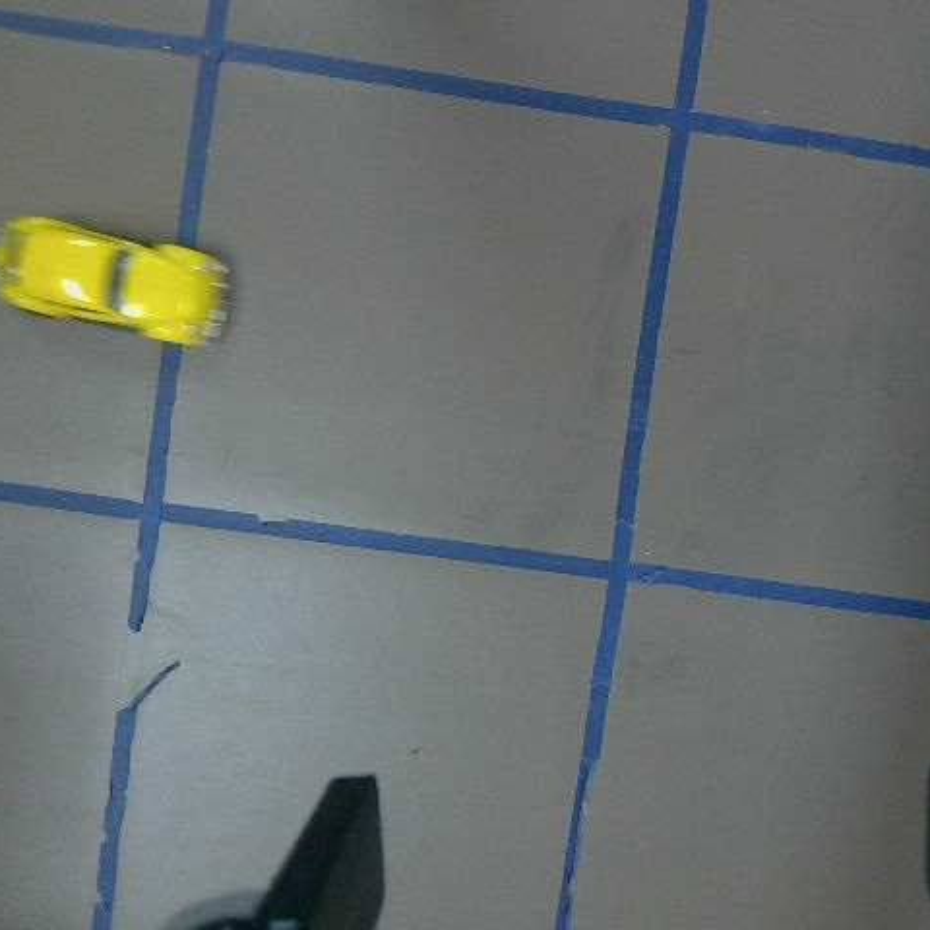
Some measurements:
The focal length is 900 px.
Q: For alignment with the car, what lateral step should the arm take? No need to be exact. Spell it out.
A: Twenty-seven centimetres to the left.
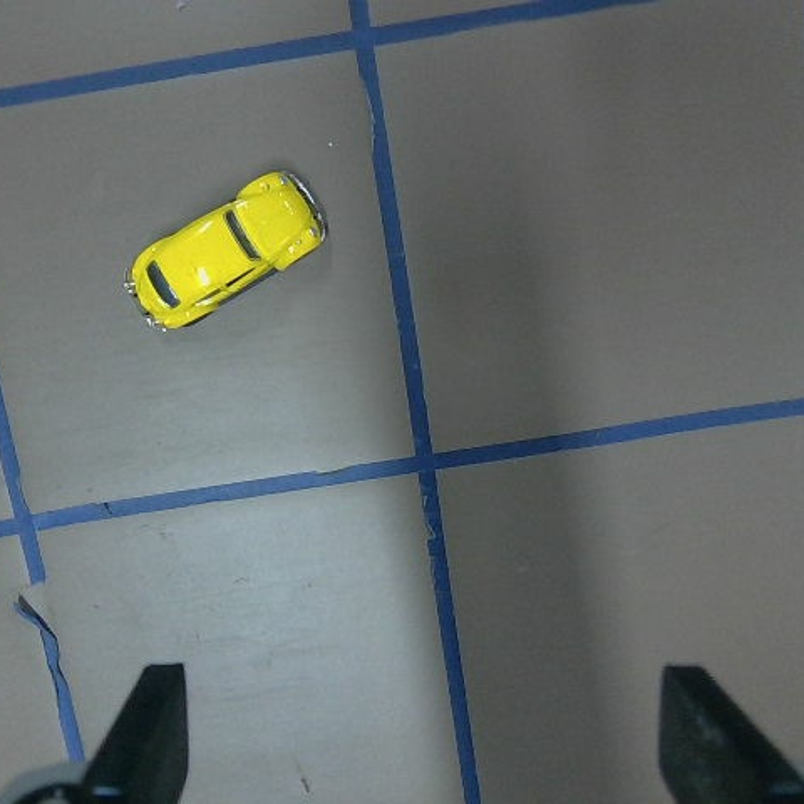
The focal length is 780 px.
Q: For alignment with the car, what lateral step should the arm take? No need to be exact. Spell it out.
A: Six centimetres to the left.
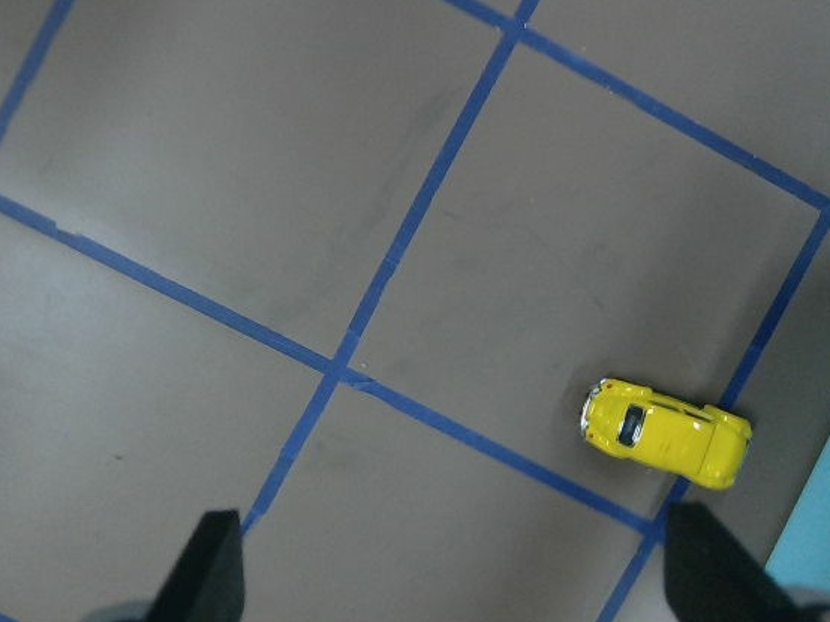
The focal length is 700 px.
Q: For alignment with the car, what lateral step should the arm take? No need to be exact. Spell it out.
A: Thirteen centimetres to the right.
